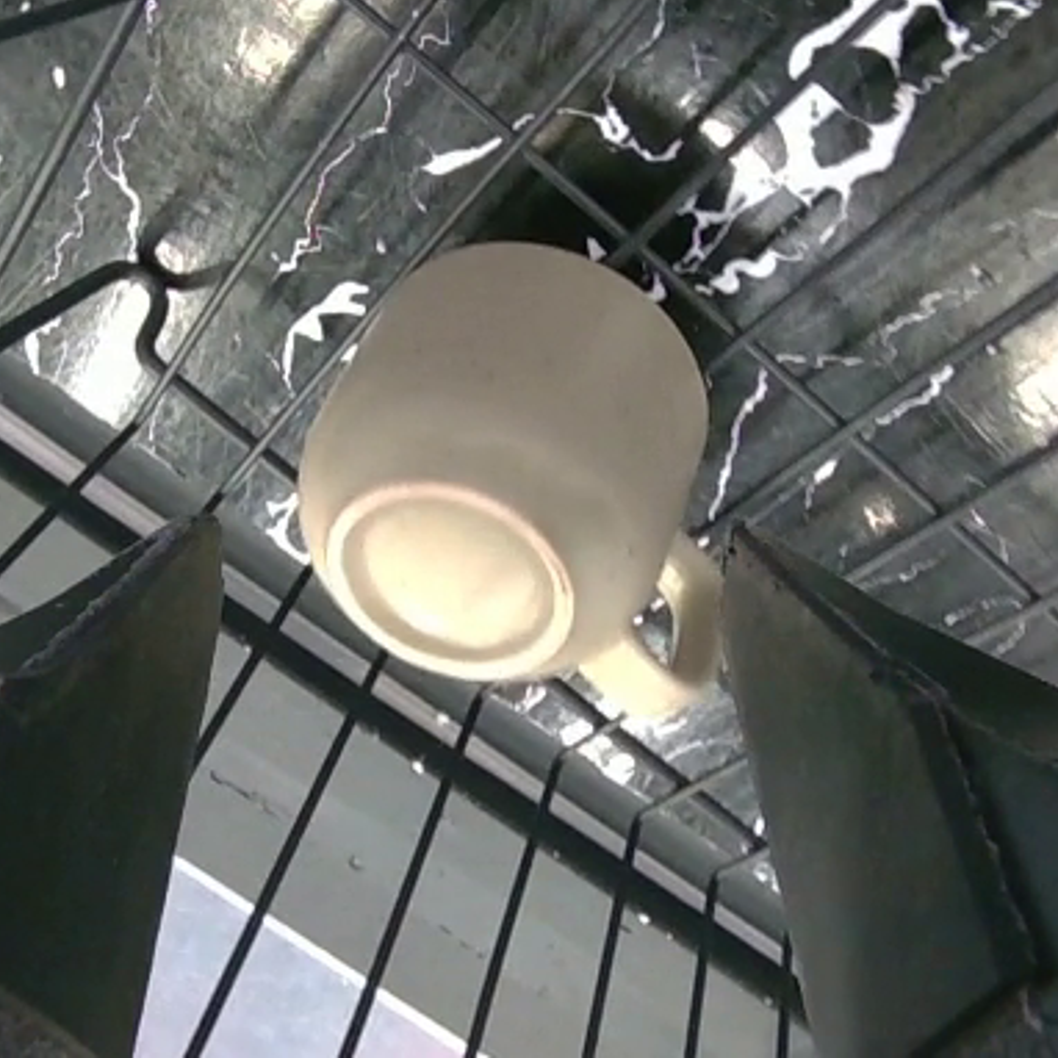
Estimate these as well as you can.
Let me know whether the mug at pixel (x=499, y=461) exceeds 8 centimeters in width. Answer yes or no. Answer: no
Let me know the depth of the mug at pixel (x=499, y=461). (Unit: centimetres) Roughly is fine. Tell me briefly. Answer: Roughly 16 centimeters from the viewpoint.
